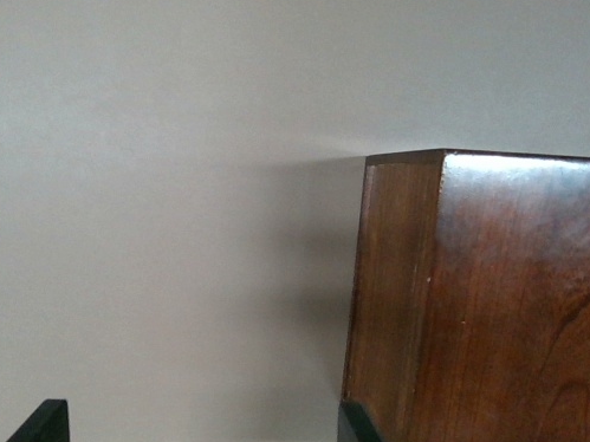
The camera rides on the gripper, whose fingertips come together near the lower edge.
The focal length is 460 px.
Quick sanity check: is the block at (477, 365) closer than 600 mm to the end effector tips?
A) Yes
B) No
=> A)
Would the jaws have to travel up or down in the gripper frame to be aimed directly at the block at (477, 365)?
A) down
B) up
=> A)
